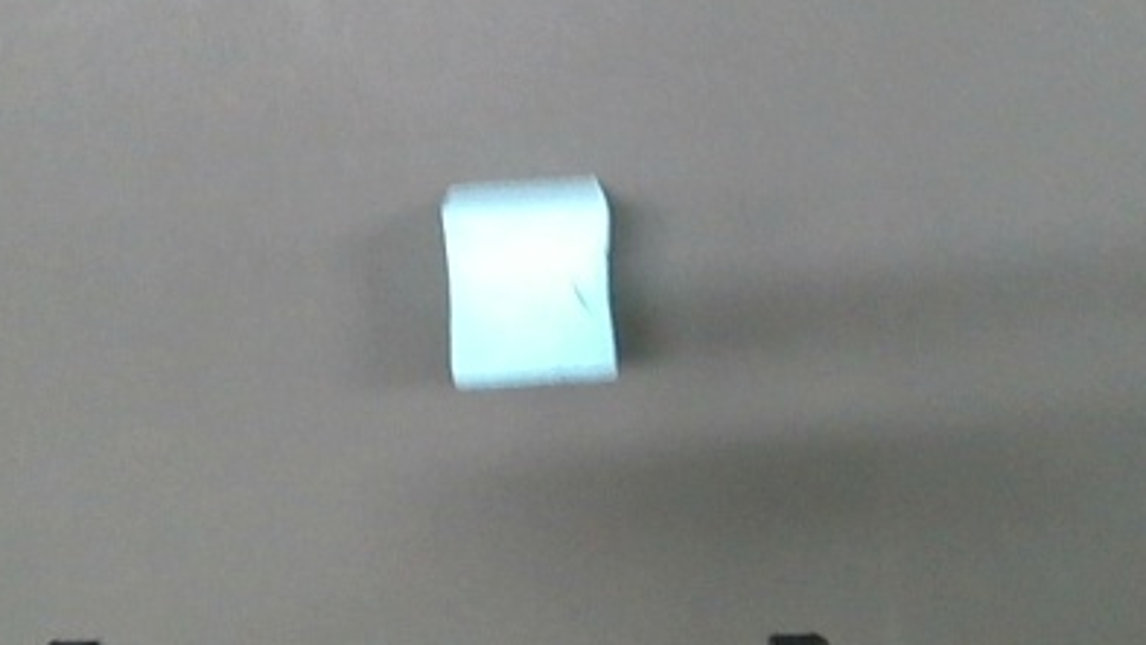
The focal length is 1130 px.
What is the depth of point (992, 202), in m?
0.437
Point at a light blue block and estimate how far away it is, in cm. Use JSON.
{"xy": [526, 243], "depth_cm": 38.7}
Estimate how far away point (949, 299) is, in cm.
44.4
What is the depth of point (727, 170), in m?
0.437
